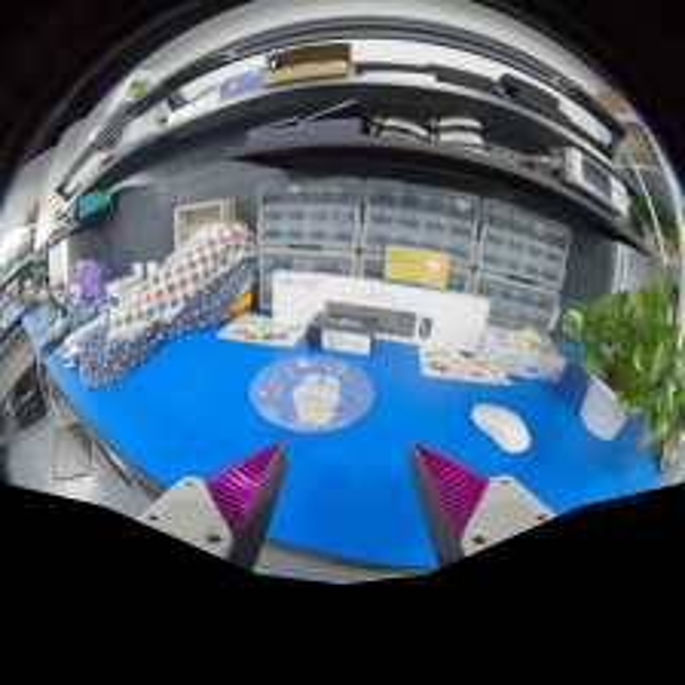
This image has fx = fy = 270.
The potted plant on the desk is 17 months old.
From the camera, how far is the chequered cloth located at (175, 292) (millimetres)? 575
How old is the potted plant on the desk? The potted plant on the desk is 17 months old.
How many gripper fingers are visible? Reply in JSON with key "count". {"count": 2}
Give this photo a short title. Gripper over a blue desk
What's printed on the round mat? The round mat has a white cartoon animal design on a blue background.
